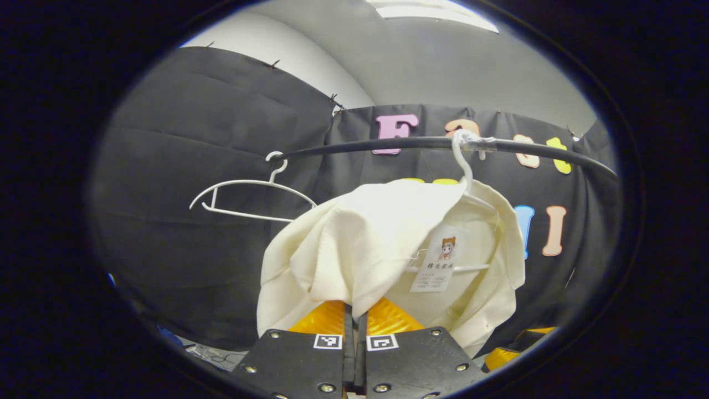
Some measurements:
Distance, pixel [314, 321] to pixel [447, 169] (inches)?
Around 41.9 in, point to point.

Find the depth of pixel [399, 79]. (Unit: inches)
That's 64.0 in.

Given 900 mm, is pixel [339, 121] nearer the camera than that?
no

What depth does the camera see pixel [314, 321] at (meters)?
It's about 0.085 m away.

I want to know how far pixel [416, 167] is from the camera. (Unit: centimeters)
100.3 cm or so.

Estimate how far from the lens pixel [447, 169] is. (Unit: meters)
The camera is 0.922 m from pixel [447, 169].

